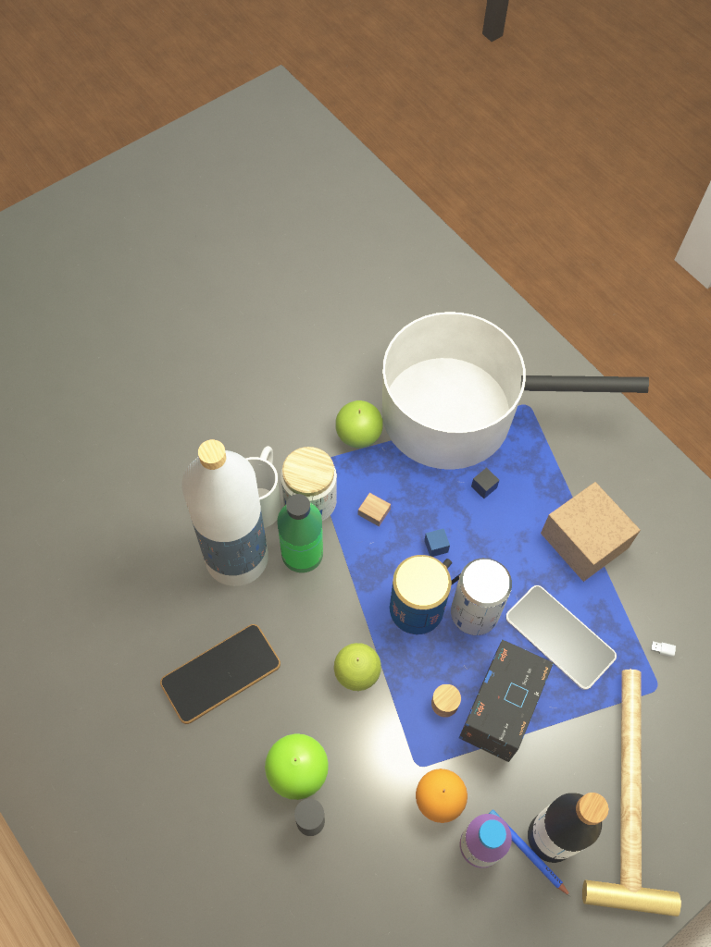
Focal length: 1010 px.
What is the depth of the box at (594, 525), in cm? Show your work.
True span ≈ 10.2 cm
Opposite edges: (561, 555), (617, 505)
Span in the image = √((617 - 561)² + (555 - 505)²) = 75 px
Depth = focal length × true span / span in the image = 1010 × 10.2 / 75 = 137.4 cm
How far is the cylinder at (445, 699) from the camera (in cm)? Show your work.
True span ≈ 3.9 cm
Opposite edges: (438, 714), (452, 686)
Span in the image = √((452 - 438)² + (714 - 686)²) = 31 px
Depth = focal length × true span / span in the image = 1010 × 3.9 / 31 = 127.1 cm
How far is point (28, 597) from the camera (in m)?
1.38
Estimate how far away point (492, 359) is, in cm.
150.9
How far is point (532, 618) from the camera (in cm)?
136.4
